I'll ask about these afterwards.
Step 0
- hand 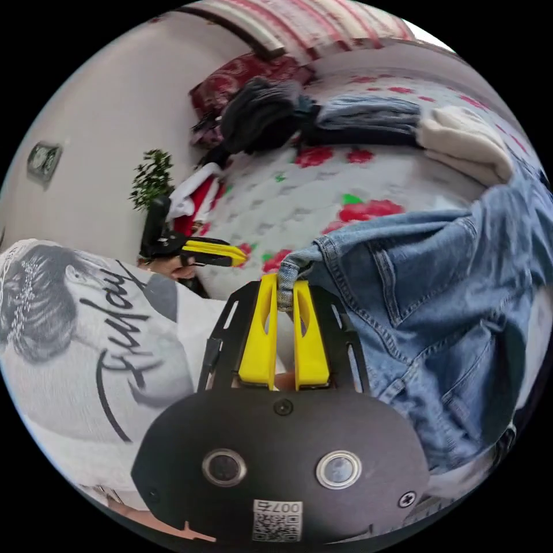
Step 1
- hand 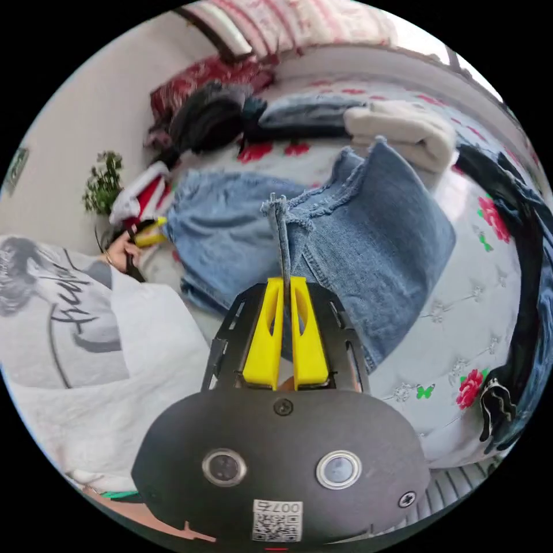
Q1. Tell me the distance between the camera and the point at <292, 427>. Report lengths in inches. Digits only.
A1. 1.5

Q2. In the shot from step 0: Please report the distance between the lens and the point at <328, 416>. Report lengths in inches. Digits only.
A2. 1.6

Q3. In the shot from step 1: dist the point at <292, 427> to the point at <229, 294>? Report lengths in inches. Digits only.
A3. 10.7

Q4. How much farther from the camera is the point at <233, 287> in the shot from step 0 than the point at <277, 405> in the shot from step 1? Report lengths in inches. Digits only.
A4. 15.6

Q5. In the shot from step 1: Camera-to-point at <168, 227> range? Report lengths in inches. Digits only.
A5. 16.7

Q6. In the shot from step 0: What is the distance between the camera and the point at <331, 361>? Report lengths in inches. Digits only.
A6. 2.5

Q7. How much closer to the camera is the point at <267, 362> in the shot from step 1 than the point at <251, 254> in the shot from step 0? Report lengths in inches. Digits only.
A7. 14.0

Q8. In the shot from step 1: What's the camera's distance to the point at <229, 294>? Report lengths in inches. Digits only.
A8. 11.5

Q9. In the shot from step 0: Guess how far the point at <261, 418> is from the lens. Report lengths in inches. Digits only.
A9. 1.6

